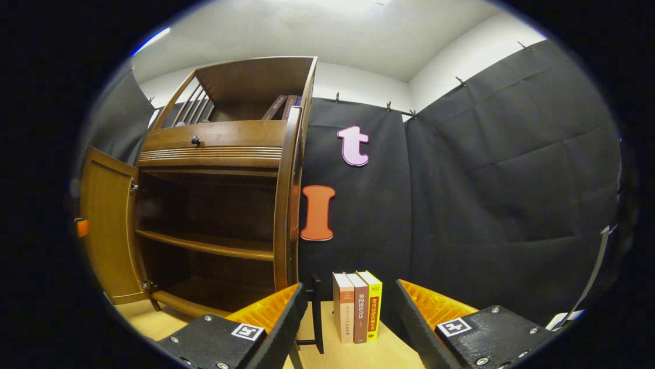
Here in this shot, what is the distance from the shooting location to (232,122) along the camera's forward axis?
44.1 cm

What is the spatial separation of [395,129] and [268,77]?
83.1 cm

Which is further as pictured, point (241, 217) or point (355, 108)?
point (355, 108)

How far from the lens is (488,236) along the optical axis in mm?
470

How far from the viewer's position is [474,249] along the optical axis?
0.518 metres

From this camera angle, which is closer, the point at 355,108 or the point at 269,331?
the point at 269,331

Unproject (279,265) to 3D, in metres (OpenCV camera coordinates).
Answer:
(-0.041, 0.075, 0.139)

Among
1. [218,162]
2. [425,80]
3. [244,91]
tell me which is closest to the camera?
[218,162]

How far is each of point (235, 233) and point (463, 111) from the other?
1.214 m

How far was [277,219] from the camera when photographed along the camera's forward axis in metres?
0.149

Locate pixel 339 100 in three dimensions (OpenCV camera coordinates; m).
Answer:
(0.065, -0.625, 1.109)

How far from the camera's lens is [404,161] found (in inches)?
40.45

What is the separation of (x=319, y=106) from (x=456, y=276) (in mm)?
1236

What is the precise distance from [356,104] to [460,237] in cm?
105.2

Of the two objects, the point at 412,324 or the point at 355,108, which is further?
the point at 355,108

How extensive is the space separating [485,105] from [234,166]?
3.197 feet

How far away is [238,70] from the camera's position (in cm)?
58.4

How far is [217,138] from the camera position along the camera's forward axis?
1.383ft

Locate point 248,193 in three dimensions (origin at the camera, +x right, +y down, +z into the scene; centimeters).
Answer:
(-32.7, 3.7, 72.8)

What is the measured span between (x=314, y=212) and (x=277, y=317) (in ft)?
2.668

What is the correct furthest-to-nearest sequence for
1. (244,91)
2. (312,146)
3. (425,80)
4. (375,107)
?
1. (425,80)
2. (375,107)
3. (312,146)
4. (244,91)

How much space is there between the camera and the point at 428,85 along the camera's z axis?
150.6 cm

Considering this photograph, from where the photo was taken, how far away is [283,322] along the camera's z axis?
80 millimetres
